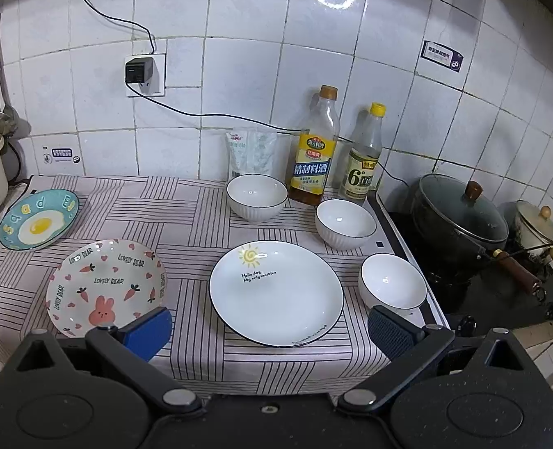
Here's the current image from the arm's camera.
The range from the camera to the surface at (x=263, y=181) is 25 inches.
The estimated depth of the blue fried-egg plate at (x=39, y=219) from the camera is 19 inches.
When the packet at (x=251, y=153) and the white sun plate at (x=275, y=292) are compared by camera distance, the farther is the packet.
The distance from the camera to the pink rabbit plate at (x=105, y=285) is 17 inches.
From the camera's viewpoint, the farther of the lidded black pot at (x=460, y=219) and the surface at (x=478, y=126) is the surface at (x=478, y=126).
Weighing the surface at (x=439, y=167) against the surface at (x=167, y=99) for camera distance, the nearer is the surface at (x=167, y=99).
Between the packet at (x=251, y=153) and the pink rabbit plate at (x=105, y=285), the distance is 15 inches.
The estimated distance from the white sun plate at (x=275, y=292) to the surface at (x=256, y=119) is 14 inches.
